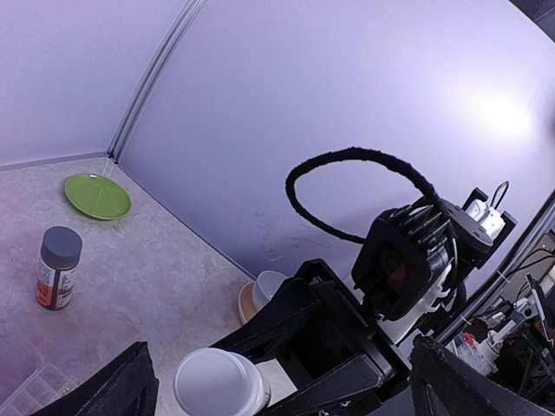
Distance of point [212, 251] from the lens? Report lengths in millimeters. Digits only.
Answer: 683
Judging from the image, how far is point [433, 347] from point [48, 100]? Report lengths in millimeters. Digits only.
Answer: 707
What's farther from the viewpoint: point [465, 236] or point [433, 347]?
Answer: point [465, 236]
